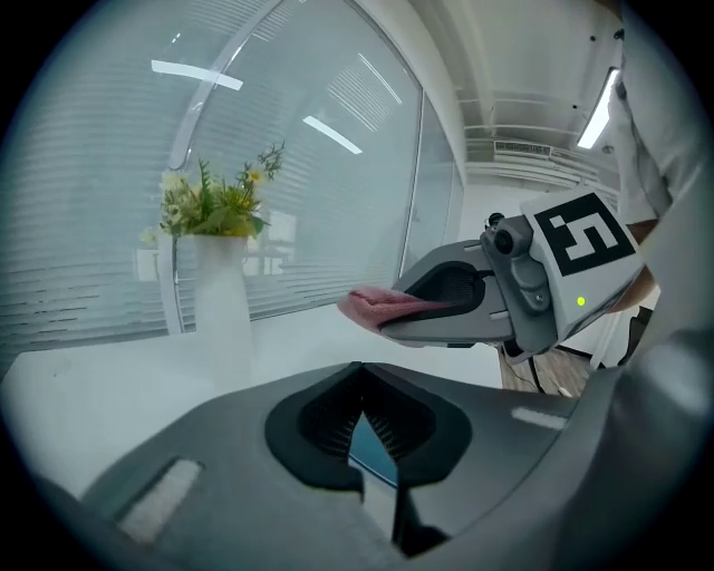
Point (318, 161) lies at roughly 49.8 centimeters from the camera.
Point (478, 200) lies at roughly 269.9 centimeters from the camera.
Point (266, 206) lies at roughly 42.4 centimeters from the camera.
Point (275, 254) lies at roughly 48.9 centimeters from the camera.
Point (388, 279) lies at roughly 108.8 centimeters from the camera.
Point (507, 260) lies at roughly 10.9 centimeters from the camera.
